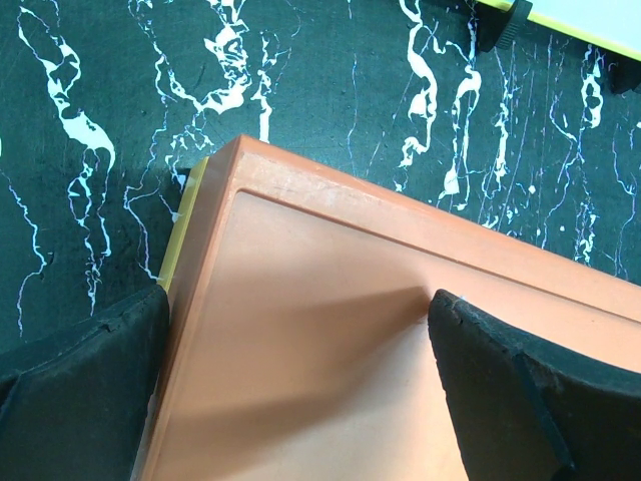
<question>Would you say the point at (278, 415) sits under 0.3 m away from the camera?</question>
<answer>Yes.</answer>
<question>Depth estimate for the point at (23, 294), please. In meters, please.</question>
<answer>Roughly 0.228 m.</answer>
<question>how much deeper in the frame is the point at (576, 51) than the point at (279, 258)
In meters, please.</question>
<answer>Something like 0.229 m.</answer>
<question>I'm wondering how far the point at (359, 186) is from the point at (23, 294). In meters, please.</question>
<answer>It comes to 0.203 m.</answer>
